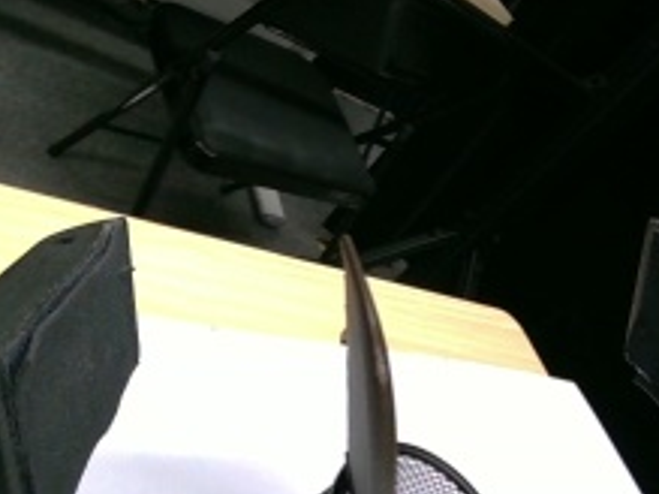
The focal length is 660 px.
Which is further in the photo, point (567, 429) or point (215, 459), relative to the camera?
point (567, 429)

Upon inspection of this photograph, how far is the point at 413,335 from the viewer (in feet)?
1.784

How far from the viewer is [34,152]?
53.19 inches

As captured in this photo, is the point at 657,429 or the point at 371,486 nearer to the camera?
the point at 371,486

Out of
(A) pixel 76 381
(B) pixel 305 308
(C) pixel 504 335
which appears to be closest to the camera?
(A) pixel 76 381

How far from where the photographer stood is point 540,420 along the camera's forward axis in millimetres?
536

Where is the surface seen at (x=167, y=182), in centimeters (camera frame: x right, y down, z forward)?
(-37.9, -15.1, 153.7)

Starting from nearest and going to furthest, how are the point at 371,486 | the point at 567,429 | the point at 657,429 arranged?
1. the point at 371,486
2. the point at 567,429
3. the point at 657,429

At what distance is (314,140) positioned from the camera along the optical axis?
3.775 feet

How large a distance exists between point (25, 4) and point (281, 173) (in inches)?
41.55

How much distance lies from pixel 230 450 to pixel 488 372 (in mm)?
270

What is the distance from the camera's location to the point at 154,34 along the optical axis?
113.8cm

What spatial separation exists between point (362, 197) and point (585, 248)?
530 millimetres

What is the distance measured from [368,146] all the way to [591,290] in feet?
1.818

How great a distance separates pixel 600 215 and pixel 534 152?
0.638 ft

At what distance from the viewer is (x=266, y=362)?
1.290ft

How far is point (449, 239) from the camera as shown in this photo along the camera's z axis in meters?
1.520

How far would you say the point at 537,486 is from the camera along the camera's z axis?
1.551 feet

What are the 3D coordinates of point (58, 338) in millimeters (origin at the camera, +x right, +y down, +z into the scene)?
(-33, 11, 79)

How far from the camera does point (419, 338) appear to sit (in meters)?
0.548

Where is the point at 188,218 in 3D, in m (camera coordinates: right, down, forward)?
(-0.321, -0.064, 1.493)

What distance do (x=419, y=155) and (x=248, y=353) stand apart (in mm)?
1132
